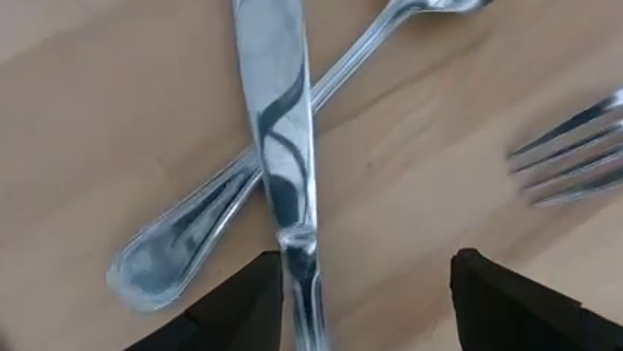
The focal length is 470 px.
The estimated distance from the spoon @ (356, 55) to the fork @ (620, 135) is 9.2 centimeters.
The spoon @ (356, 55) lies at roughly 15.0 centimeters from the camera.
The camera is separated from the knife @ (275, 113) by 13.9 centimeters.
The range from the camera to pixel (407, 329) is 14.7 centimeters.
